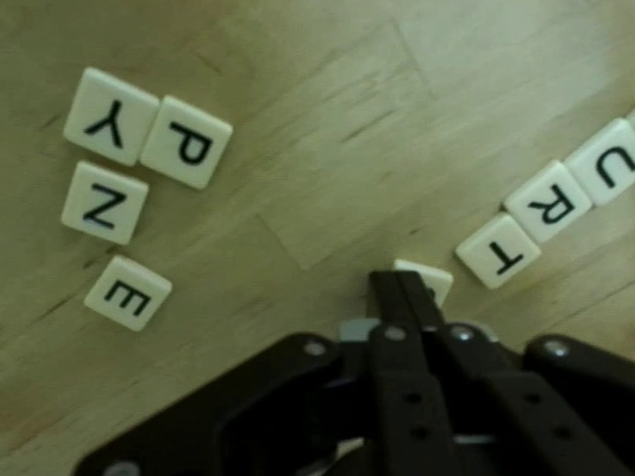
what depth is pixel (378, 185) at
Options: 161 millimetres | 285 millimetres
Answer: 161 millimetres
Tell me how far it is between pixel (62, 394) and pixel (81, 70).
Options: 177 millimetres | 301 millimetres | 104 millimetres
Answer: 104 millimetres
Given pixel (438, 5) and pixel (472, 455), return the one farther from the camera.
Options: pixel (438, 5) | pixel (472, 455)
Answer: pixel (438, 5)
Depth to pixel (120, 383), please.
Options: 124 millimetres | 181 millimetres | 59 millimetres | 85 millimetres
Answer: 181 millimetres
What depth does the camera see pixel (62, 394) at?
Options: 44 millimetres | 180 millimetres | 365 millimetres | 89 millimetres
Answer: 180 millimetres
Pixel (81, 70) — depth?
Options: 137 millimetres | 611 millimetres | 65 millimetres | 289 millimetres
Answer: 137 millimetres
